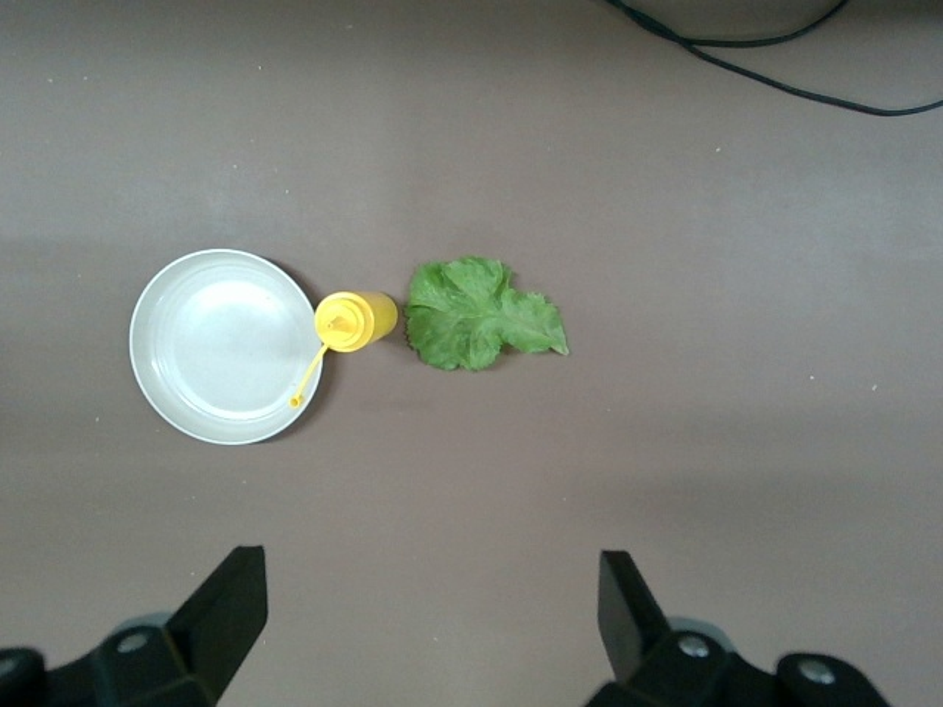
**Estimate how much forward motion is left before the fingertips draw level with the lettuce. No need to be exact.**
Approximately 0.40m.

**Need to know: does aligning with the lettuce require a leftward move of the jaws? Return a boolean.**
False

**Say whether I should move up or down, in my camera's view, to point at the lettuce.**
Up.

